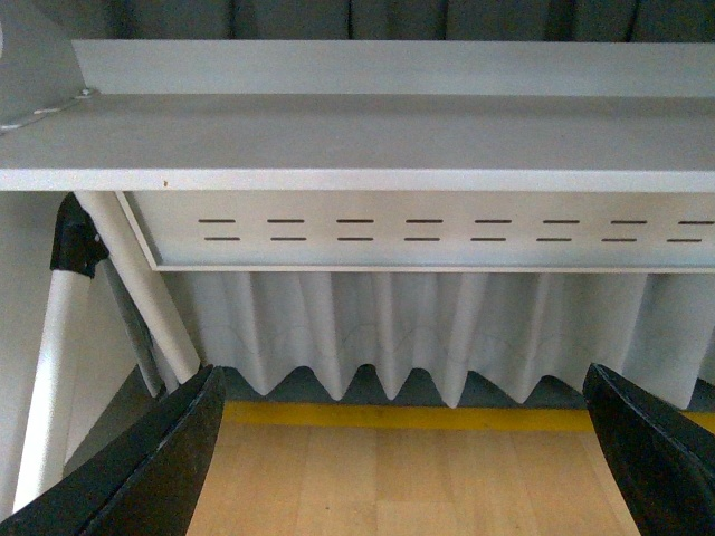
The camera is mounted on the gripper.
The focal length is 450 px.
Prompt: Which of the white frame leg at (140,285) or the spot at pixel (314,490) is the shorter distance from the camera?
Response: The white frame leg at (140,285)

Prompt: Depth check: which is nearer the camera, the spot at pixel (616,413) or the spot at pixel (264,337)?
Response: The spot at pixel (616,413)

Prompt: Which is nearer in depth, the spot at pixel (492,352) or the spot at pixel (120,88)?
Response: The spot at pixel (120,88)

